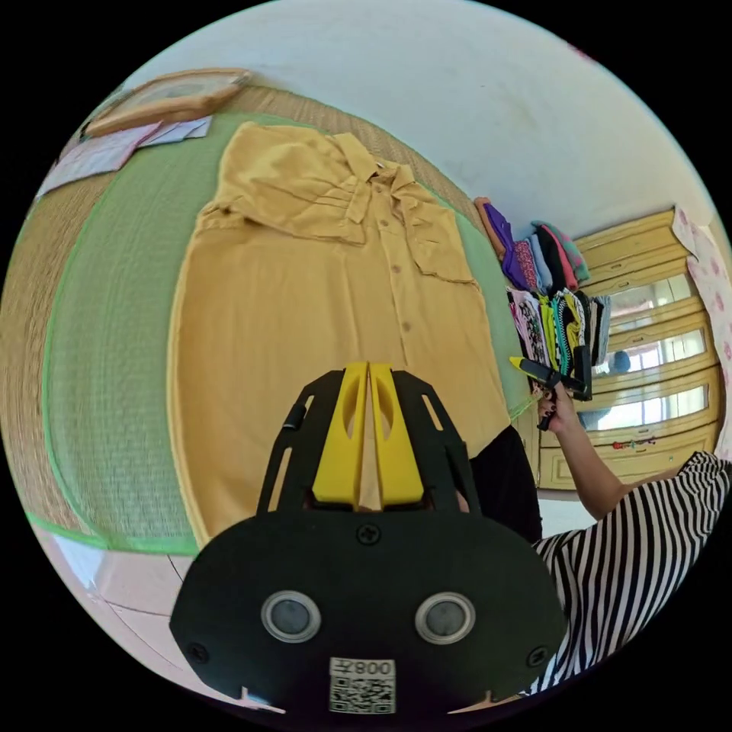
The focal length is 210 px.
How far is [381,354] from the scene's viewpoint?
1.150ft

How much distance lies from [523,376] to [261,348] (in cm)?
98.1

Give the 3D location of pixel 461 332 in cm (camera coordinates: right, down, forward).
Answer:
(22.9, -10.0, 50.7)

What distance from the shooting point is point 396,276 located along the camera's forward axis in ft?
1.304

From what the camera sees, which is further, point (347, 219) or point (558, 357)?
point (558, 357)

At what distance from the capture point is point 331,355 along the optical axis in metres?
0.296

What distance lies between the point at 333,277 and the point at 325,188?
209 millimetres

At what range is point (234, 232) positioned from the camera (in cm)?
21.7

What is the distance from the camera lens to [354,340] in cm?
32.4

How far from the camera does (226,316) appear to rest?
21.8 cm

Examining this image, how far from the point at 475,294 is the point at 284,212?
55.5 cm

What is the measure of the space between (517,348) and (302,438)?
1.013 m

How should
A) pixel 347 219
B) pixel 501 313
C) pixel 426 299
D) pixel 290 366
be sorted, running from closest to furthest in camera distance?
pixel 290 366
pixel 347 219
pixel 426 299
pixel 501 313

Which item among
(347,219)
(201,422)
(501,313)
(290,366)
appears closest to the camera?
(201,422)

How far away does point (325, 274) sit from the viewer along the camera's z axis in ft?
1.008

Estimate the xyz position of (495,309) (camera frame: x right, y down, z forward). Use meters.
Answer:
(0.472, -0.235, 0.715)

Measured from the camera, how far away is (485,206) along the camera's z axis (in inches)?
36.35

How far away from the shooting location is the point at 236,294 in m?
0.227

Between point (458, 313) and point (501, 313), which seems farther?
point (501, 313)

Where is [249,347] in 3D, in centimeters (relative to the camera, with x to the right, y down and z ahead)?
(-14.6, -2.9, 23.2)

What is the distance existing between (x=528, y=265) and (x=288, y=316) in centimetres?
169.3

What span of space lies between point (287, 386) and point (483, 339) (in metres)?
0.542

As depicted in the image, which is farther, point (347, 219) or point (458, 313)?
point (458, 313)
